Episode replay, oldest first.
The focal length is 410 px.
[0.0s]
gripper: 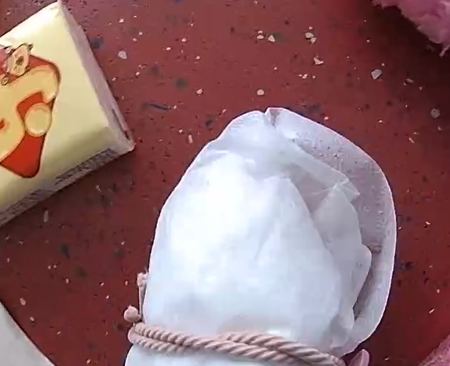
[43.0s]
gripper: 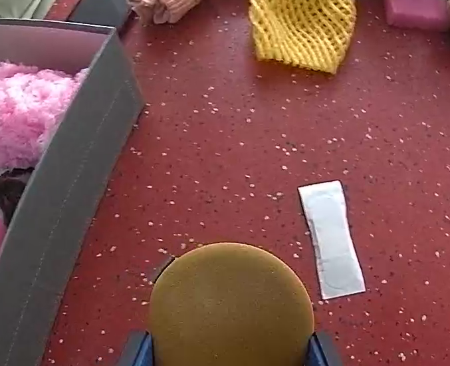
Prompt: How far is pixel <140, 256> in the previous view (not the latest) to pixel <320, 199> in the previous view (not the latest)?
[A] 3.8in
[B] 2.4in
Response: [B]

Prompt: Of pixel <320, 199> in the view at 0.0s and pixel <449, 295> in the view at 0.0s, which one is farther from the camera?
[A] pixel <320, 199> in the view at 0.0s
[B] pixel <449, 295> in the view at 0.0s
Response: [B]

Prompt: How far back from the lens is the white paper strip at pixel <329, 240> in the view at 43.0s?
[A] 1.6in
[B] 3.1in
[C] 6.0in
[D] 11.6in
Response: [D]

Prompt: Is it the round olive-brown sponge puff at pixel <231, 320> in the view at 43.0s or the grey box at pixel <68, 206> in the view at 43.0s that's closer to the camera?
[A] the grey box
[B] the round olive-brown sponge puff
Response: [B]

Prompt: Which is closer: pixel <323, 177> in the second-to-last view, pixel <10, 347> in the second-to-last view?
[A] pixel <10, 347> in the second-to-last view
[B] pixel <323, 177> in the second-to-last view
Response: [B]

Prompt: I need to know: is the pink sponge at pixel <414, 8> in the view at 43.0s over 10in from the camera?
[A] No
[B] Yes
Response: [B]

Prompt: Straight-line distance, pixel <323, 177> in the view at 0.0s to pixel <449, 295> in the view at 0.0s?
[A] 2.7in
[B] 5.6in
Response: [A]

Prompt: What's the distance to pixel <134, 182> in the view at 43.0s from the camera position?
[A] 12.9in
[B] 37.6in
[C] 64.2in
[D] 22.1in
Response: [A]

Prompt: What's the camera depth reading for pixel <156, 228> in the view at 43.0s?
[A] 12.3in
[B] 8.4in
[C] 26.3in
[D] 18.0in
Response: [A]

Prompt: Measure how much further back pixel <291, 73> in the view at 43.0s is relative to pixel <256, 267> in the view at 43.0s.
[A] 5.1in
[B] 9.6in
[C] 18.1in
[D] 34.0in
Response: [B]

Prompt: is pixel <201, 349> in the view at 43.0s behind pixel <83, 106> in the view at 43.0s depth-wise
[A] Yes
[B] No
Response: [B]

